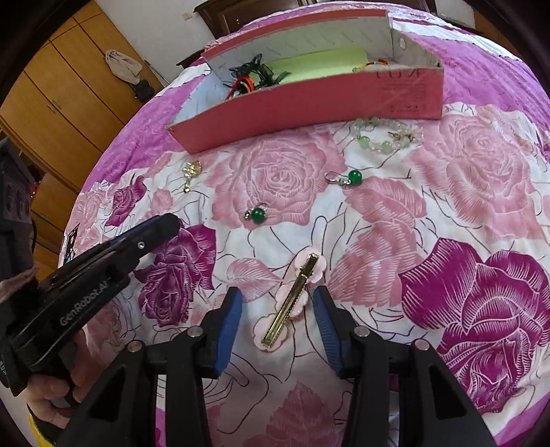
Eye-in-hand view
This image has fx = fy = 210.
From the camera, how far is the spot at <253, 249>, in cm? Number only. 13.1
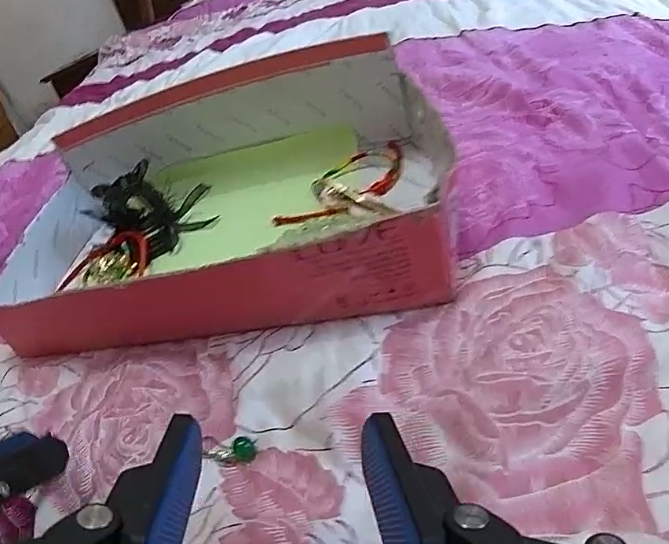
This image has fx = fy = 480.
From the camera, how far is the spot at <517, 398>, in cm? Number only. 16.4
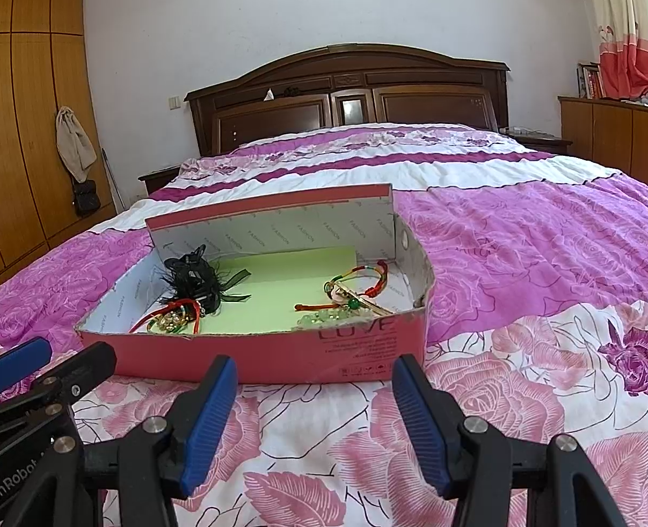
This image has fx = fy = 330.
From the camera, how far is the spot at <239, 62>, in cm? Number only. 174.9
